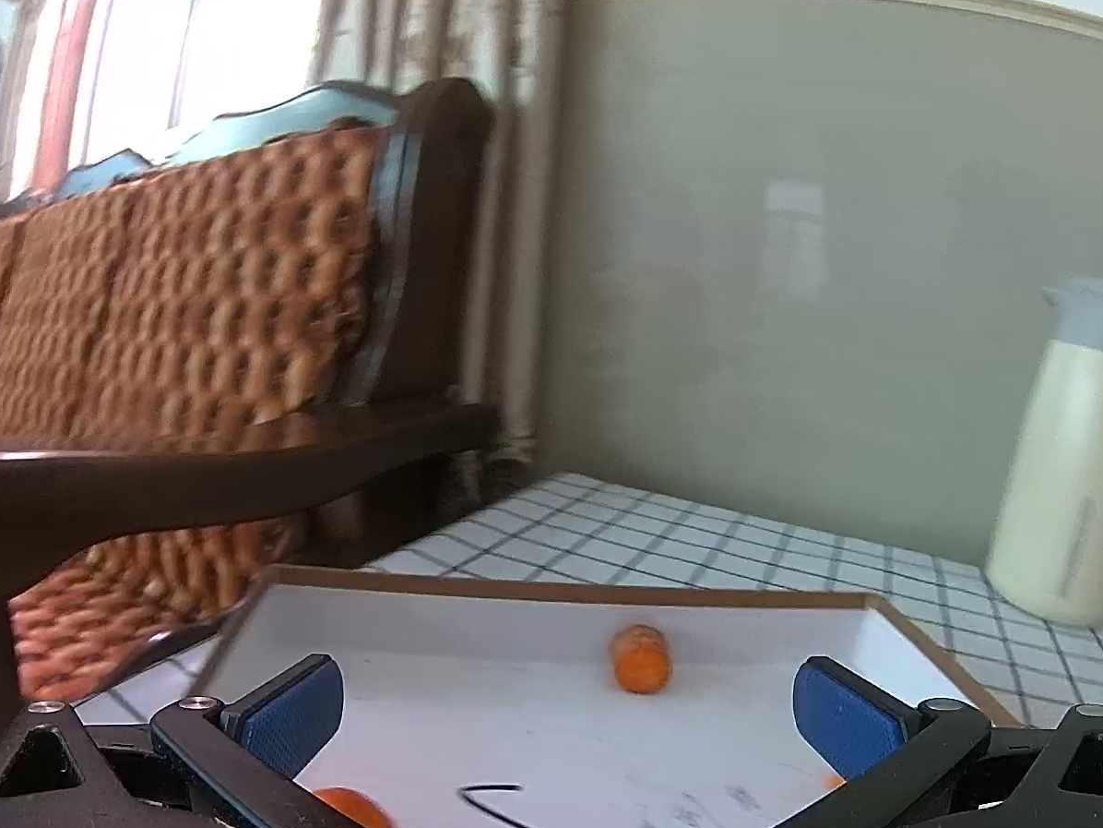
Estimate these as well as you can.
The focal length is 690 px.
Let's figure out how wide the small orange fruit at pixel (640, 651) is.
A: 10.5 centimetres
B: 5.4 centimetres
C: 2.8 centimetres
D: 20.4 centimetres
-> C
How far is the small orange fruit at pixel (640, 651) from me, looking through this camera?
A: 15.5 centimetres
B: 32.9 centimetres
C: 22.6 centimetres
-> B
